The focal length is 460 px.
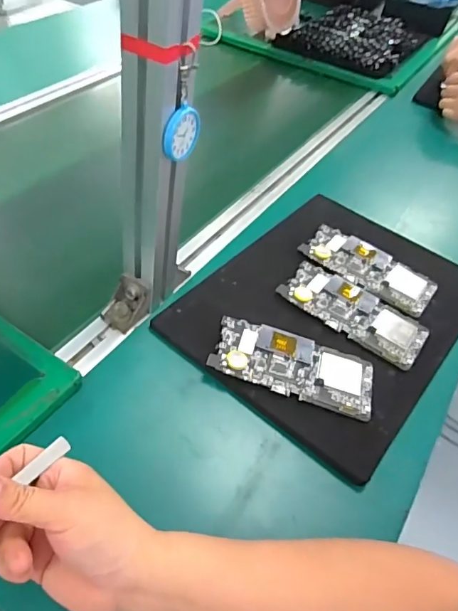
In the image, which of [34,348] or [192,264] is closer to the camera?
[34,348]

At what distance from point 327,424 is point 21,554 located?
281mm

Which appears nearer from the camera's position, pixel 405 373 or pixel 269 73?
pixel 405 373

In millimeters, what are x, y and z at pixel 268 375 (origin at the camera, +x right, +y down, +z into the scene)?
(36, 69, 444)

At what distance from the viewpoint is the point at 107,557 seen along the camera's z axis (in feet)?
0.827

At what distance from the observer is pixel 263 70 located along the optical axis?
3.356 feet

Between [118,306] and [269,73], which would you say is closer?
[118,306]

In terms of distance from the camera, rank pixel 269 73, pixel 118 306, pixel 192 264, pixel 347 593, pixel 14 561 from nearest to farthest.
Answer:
pixel 14 561 → pixel 347 593 → pixel 118 306 → pixel 192 264 → pixel 269 73

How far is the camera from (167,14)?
0.297 meters

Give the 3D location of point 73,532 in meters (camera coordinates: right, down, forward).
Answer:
(-0.089, 0.130, 0.245)

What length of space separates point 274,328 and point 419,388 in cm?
15.3

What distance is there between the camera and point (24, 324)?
750 millimetres

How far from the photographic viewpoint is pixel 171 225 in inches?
17.24

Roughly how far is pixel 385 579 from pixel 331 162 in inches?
23.85

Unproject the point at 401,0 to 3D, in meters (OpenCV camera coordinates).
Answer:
(0.416, -0.751, 1.252)

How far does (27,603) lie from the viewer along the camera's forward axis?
0.971 ft

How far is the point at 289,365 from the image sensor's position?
45.8 centimetres

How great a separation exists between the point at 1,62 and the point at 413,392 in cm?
238.1

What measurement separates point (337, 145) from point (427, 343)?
0.408m

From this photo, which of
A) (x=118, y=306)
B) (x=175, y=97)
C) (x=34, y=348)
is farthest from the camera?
(x=118, y=306)

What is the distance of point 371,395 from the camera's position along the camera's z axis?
45.6 centimetres

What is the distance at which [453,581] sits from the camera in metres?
0.296

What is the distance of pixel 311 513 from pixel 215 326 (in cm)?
19.6
